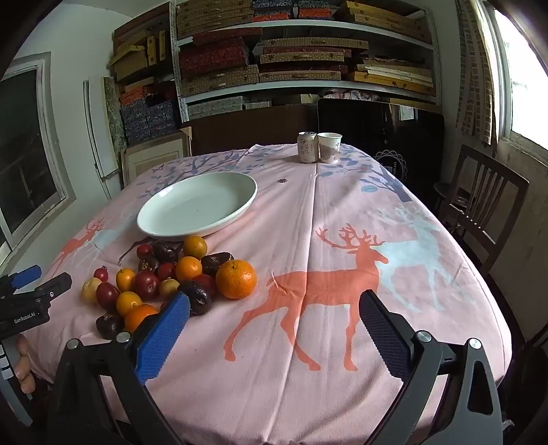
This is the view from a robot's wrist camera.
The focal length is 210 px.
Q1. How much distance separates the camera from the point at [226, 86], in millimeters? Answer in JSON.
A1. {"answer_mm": 1106}

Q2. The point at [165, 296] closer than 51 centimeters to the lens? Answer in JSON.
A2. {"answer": true}

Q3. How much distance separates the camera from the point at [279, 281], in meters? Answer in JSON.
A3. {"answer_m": 0.252}

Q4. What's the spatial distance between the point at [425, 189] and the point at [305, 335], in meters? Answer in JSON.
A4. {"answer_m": 1.595}

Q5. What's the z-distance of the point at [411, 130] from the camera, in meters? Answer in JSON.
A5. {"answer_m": 1.080}

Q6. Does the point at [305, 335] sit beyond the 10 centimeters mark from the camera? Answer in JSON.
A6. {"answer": true}

